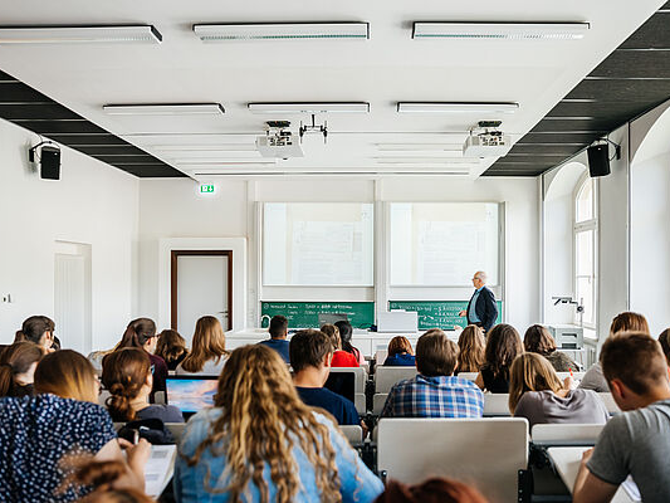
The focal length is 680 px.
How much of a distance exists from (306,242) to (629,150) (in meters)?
5.08

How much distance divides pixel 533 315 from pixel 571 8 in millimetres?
7379

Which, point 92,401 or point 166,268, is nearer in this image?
point 92,401

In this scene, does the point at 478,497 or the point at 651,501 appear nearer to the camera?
the point at 478,497

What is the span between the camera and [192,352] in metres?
4.86

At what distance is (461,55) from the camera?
454cm

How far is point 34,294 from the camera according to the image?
7402 mm

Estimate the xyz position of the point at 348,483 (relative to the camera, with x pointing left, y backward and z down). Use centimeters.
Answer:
(-4, -186, 64)

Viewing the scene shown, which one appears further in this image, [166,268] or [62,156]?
[166,268]

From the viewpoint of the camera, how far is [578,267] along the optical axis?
1007cm

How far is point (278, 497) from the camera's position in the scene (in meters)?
1.70

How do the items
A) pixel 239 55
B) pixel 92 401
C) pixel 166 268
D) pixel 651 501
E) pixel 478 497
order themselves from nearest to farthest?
pixel 478 497
pixel 651 501
pixel 92 401
pixel 239 55
pixel 166 268

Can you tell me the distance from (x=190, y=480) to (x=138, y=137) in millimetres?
6010

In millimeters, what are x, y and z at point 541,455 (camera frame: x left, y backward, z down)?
(-875, -2871, 866)

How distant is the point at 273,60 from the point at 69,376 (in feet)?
9.69

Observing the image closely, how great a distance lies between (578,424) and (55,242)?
6.96 metres

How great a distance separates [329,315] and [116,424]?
18.7 ft

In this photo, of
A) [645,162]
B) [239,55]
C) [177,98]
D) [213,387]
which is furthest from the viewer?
[645,162]

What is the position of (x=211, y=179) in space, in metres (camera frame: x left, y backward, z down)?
(1.86, -10.27, -1.09)

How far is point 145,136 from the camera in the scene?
23.5 feet

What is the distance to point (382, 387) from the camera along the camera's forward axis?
15.6 ft

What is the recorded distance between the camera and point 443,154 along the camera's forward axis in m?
8.18

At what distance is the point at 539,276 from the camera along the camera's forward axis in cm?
1043
